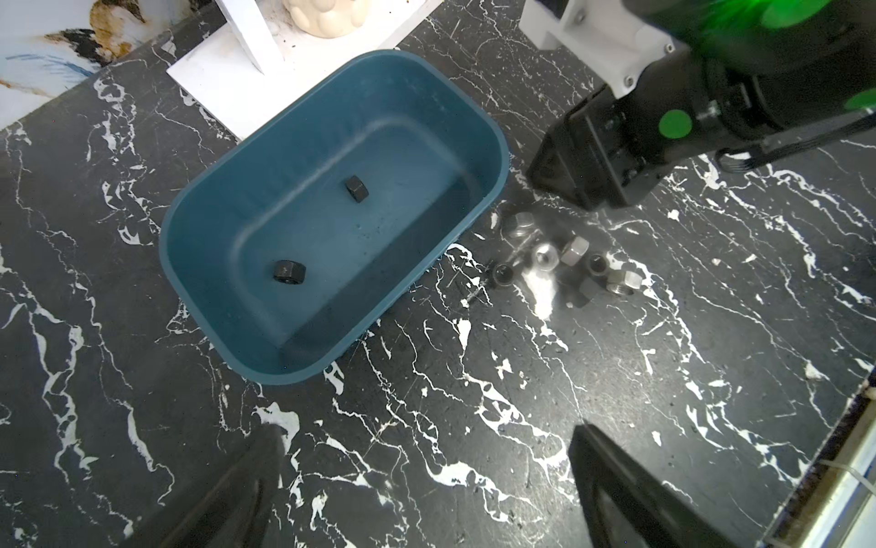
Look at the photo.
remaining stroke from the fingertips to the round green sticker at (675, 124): 0.131 metres
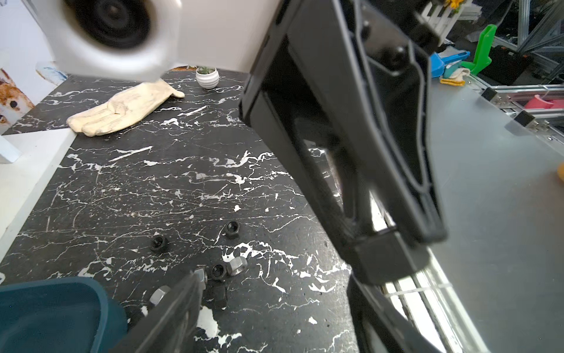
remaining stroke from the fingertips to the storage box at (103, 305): 0.052 metres
